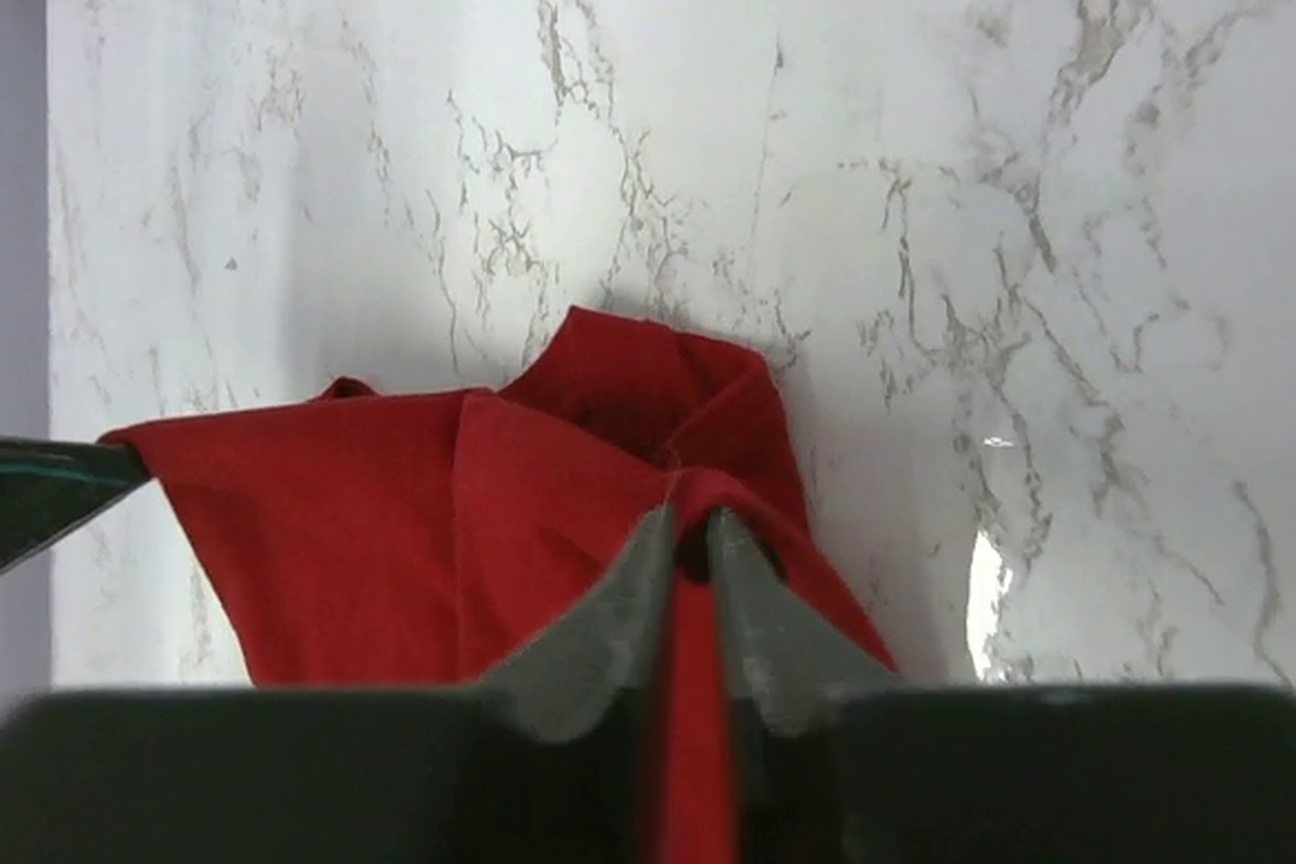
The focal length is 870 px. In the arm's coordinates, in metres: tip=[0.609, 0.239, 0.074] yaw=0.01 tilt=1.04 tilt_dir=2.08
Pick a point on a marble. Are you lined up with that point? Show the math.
Marble: at (1033, 162)
Where the gripper would land, going straight down: (854, 504)
Error right in the image ≈ 0.041 m
Error up in the image ≈ 0.069 m
Image right, in the arm's axes = (cos(yaw), sin(yaw)) = (cos(0.01), sin(0.01)) = (1.000, 0.010)
Image up, in the arm's axes = (-sin(yaw), cos(yaw)) = (-0.010, 1.000)
Move = error right · image right + error up · image up = 0.041 · (1.000, 0.010) + 0.069 · (-0.010, 1.000) = (0.040, 0.069) m
Goal = tip + move = (0.609, 0.239) + (0.040, 0.069) = (0.649, 0.308) m
Distance to move = √(0.040² + 0.069²) = 0.080 m
Lined up (within 0.02 m)? 0.080 ≥ 0.02, so no
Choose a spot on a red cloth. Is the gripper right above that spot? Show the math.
Red cloth: at (385, 538)
Where the gripper would land, going straight down: (854, 504)
Error right in the image ≈ -0.142 m
Error up in the image ≈ -0.017 m
Image right, in the arm's axes = (cos(yaw), sin(yaw)) = (cos(0.01), sin(0.01)) = (1.000, 0.010)
Image up, in the arm's axes = (-sin(yaw), cos(yaw)) = (-0.010, 1.000)
Move = error right · image right + error up · image up = -0.142 · (1.000, 0.010) + (-0.017) · (-0.010, 1.000) = (-0.142, -0.018) m
Goal = tip + move = (0.609, 0.239) + (-0.142, -0.018) = (0.467, 0.221) m
Distance to move = √((-0.142)² + (-0.018)²) = 0.143 m
Lined up (within 0.02 m)? 0.143 ≥ 0.02, so no
